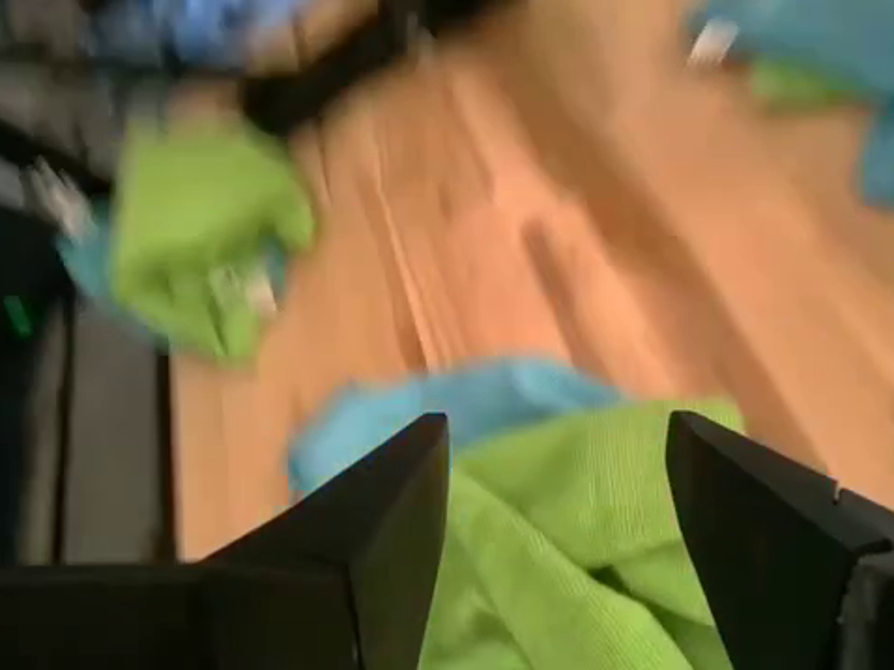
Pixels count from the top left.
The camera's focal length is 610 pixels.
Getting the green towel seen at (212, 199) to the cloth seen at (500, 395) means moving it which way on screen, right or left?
Right

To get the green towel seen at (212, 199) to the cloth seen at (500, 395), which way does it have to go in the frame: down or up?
Down

